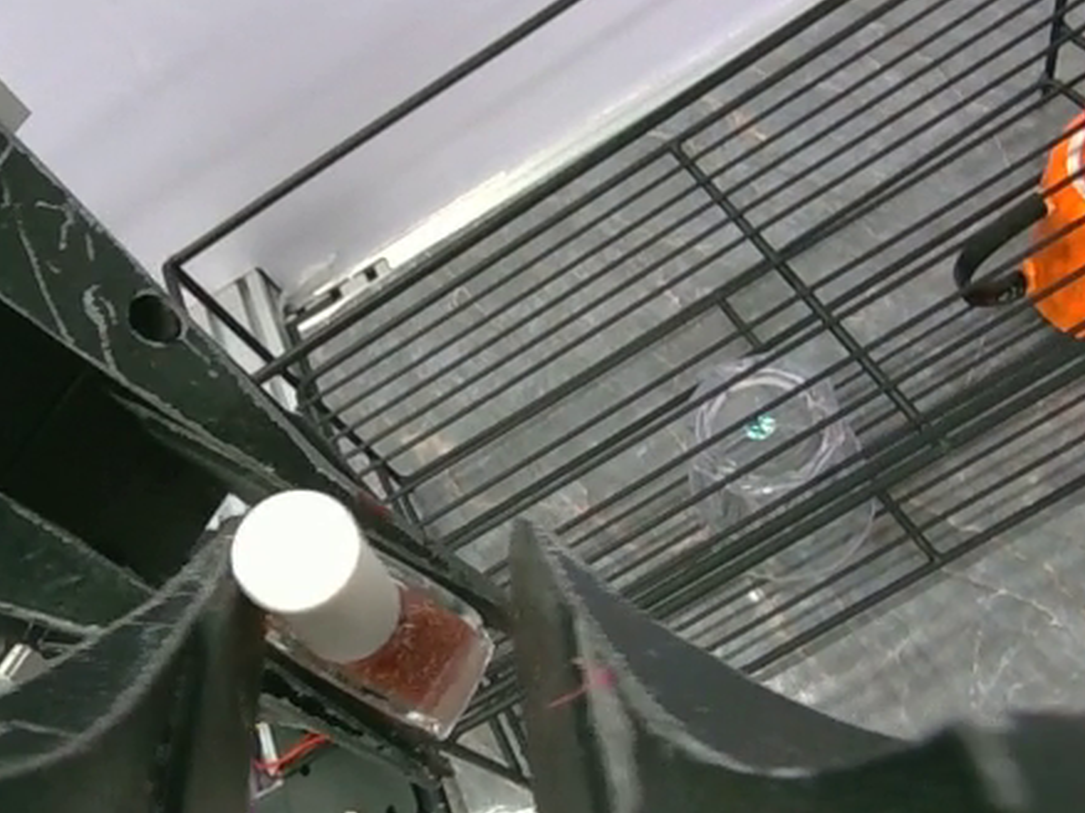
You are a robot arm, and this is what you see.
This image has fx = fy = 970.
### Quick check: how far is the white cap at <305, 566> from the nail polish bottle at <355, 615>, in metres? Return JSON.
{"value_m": 0.013}

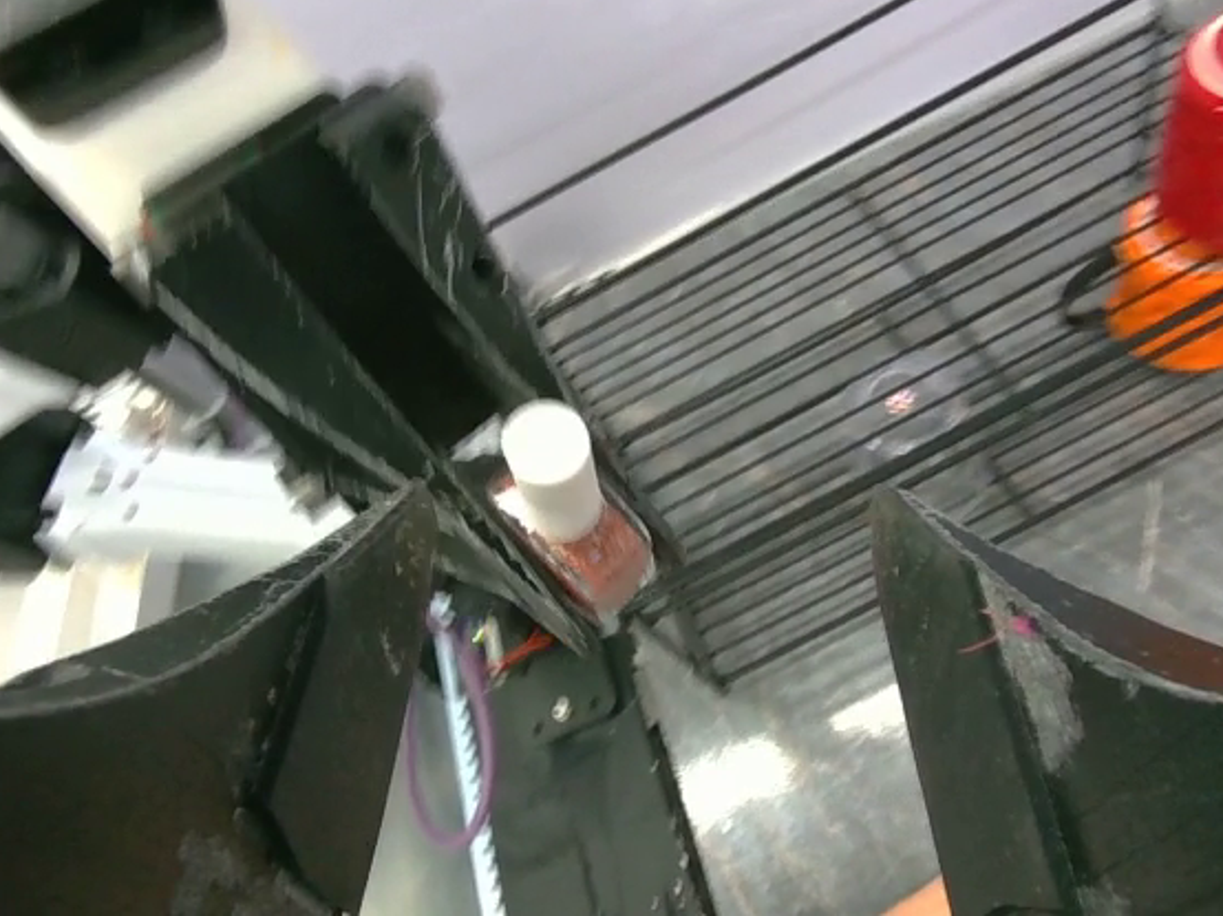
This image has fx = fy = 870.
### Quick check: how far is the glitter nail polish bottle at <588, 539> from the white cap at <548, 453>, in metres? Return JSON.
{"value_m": 0.033}

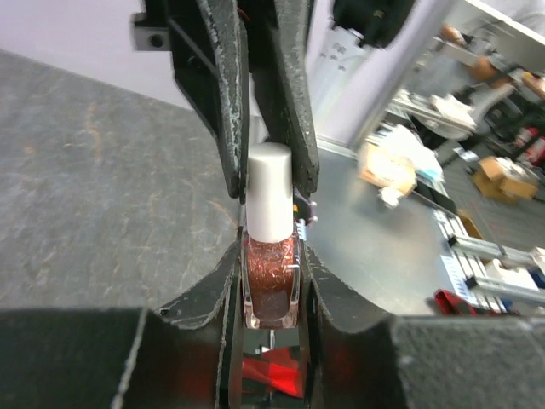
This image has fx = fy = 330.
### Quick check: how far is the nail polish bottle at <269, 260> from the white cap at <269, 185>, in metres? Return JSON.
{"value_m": 0.025}

